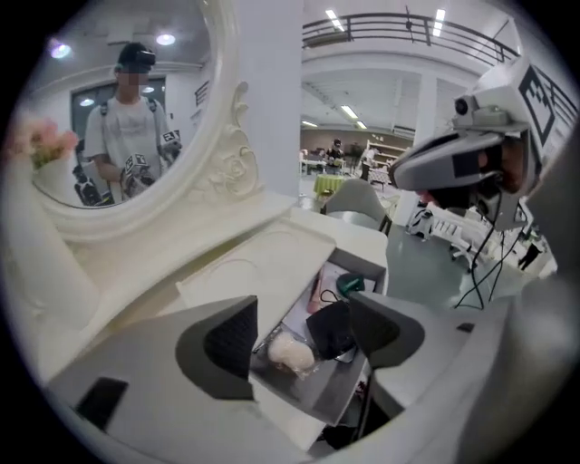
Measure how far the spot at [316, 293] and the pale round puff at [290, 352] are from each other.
108 mm.

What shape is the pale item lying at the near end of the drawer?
It is roughly round.

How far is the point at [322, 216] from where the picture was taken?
500 mm.

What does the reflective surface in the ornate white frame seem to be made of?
Mirror glass

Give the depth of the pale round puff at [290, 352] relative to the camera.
127 mm.

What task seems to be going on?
Someone seems to be using a hand-held gripper to handle small items in an open drawer of a dressing table.

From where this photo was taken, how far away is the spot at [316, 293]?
220 mm.

